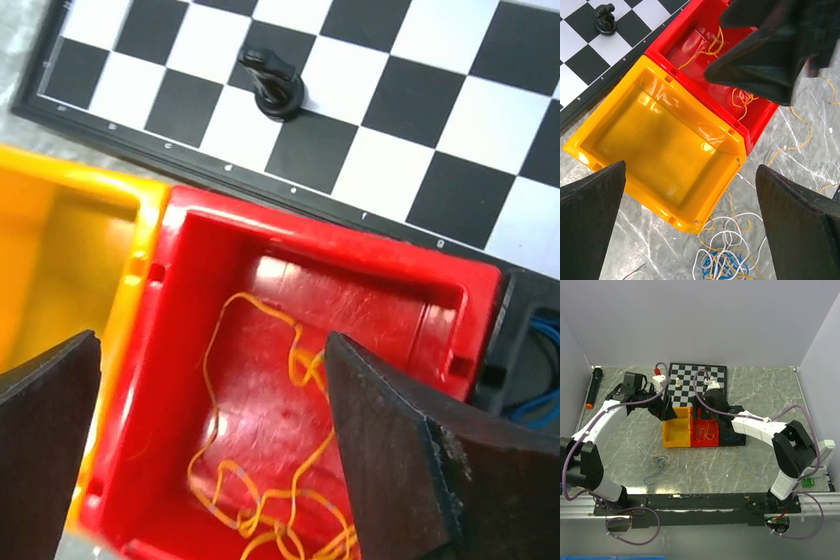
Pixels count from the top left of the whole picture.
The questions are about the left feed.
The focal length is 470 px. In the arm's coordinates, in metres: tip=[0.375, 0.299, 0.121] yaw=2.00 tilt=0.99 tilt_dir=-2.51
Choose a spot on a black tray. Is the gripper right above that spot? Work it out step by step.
Black tray: pixel (502, 345)
Going straight down, the gripper lands at: (277, 335)
Offset right in the picture ≈ 0.089 m
Offset up in the picture ≈ -0.001 m
Picture right, in the arm's axes = (cos(yaw), sin(yaw)) = (cos(2.00), sin(2.00)) = (-0.416, 0.909)
Picture up, in the arm's axes = (-sin(yaw), cos(yaw)) = (-0.909, -0.416)
Move = offset right × picture right + offset up × picture up = 0.089 × (-0.416, 0.909) + (-0.001) × (-0.909, -0.416) = (-0.036, 0.081) m
Target = tip + move = (0.375, 0.299) + (-0.036, 0.081) = (0.339, 0.380) m
Distance to move = √((-0.036)² + 0.081²) = 0.089 m
Lined up (within 0.02 m)? 0.089 ≥ 0.02, so no
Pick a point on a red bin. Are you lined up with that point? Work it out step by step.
Red bin: pixel (315, 245)
Going straight down, the gripper lands at: (277, 335)
Offset right in the picture ≈ 0.030 m
Offset up in the picture ≈ 0.034 m
Picture right, in the arm's axes = (cos(yaw), sin(yaw)) = (cos(2.00), sin(2.00)) = (-0.416, 0.909)
Picture up, in the arm's axes = (-sin(yaw), cos(yaw)) = (-0.909, -0.416)
Move = offset right × picture right + offset up × picture up = 0.030 × (-0.416, 0.909) + 0.034 × (-0.909, -0.416) = (-0.043, 0.013) m
Target = tip + move = (0.375, 0.299) + (-0.043, 0.013) = (0.332, 0.312) m
Distance to move = √((-0.043)² + 0.013²) = 0.045 m
Lined up (within 0.02 m)? 0.045 ≥ 0.02, so no
